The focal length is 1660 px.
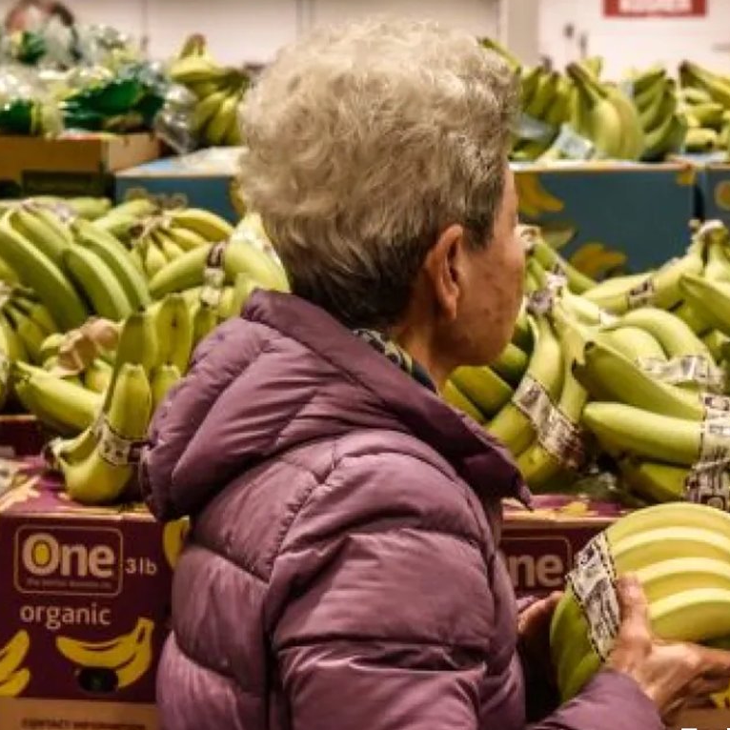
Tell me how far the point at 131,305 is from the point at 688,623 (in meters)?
1.33

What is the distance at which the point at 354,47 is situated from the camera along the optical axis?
139cm

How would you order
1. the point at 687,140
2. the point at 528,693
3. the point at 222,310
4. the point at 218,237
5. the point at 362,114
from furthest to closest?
1. the point at 687,140
2. the point at 218,237
3. the point at 222,310
4. the point at 528,693
5. the point at 362,114

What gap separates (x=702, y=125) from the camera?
17.5 ft

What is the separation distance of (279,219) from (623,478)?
31.2 inches

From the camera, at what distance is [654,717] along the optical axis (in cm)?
145

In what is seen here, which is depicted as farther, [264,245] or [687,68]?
[687,68]

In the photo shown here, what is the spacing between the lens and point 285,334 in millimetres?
1409

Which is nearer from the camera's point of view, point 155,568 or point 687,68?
point 155,568

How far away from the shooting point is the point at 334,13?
56.2 ft

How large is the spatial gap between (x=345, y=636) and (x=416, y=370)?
0.27 m

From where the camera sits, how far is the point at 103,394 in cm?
226

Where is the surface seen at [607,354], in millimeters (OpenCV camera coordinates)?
(293, -13, 1996)

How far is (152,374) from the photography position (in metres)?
2.08

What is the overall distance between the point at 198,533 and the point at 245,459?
0.35ft

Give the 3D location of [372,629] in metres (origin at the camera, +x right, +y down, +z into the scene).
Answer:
(0.01, 0.20, 1.25)

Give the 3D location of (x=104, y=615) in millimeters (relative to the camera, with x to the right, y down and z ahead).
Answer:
(-312, 299, 1990)

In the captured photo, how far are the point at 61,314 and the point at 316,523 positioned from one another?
4.80 ft

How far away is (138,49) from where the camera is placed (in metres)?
5.88

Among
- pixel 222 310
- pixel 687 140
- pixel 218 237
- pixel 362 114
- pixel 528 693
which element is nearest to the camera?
pixel 362 114

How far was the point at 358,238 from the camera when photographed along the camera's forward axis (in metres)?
1.38

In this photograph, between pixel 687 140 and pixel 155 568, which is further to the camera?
pixel 687 140

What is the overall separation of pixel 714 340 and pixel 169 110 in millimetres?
2560
